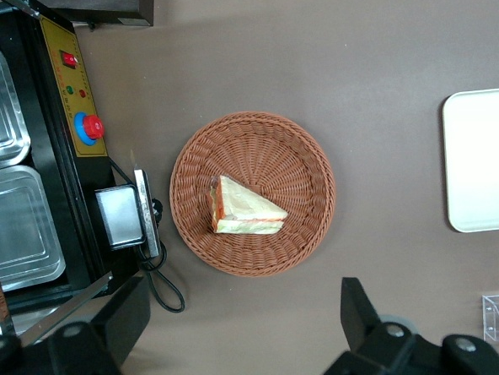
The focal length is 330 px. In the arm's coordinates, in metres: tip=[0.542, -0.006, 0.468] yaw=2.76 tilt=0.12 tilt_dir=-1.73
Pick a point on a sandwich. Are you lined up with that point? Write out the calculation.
Sandwich: at (240, 212)
Going straight down, the gripper lands at: (270, 193)
Offset right in the image ≈ -0.046 m
Offset up in the image ≈ -0.022 m
Image right, in the arm's axes = (cos(yaw), sin(yaw)) = (cos(2.76), sin(2.76)) = (-0.928, 0.372)
Image up, in the arm's axes = (-sin(yaw), cos(yaw)) = (-0.372, -0.928)
Move = offset right × image right + offset up × image up = -0.046 × (-0.928, 0.372) + (-0.022) × (-0.372, -0.928) = (0.051, 0.003) m
Target = tip + move = (0.542, -0.006) + (0.051, 0.003) = (0.593, -0.003) m
Length of the move = √(0.051² + 0.003²) = 0.051 m
Lined up (within 0.02 m)? 0.051 ≥ 0.02, so no
